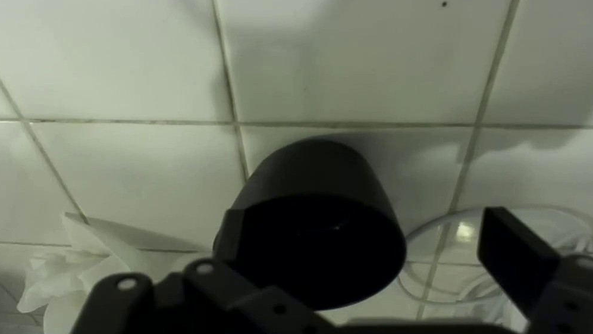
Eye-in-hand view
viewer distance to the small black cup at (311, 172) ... 18.2 cm
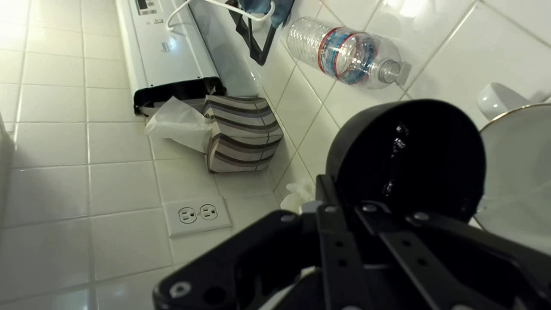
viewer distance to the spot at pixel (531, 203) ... 20.1 cm
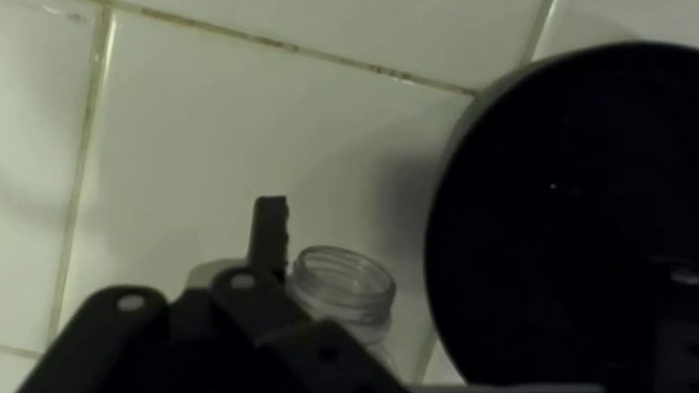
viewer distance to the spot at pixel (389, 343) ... 21.9 cm
